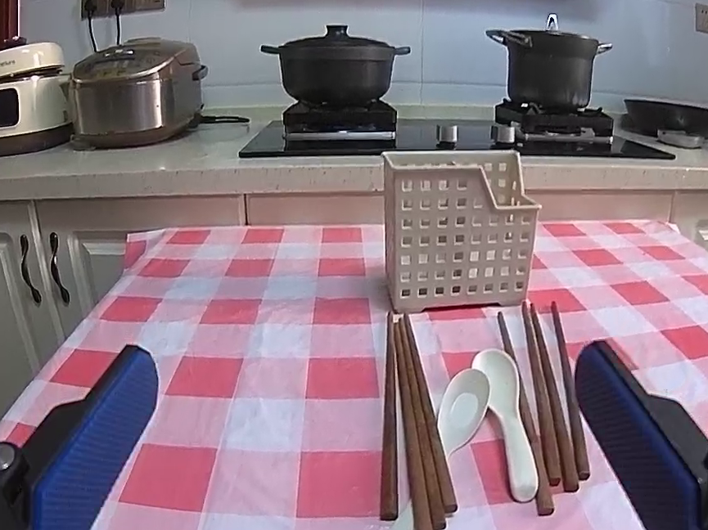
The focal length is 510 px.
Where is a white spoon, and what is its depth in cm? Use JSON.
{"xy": [498, 369], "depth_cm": 36.8}
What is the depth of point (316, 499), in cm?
26.6
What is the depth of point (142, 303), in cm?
50.5
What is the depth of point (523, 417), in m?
0.331
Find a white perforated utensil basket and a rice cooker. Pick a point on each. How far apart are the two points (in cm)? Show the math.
White perforated utensil basket: at (457, 217), depth ≈ 47.5 cm
Rice cooker: at (21, 103), depth ≈ 87.9 cm
Offset across the image ≈ 85.4 cm
Depth offset = 87.9 - 47.5 = 40.4 cm
Total distance = √(offset across the image² + depth offset²) = √(85.4² + 40.4²) = 94.5 cm
